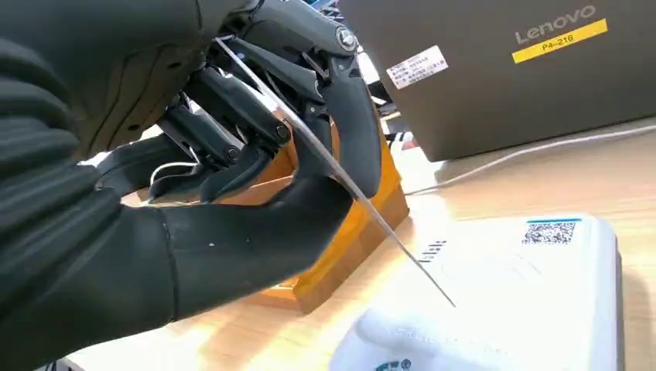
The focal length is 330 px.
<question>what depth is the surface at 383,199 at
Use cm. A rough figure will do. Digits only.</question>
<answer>32</answer>
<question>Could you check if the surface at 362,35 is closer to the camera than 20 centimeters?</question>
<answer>No.</answer>
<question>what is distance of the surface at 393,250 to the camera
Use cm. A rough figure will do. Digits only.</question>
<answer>28</answer>
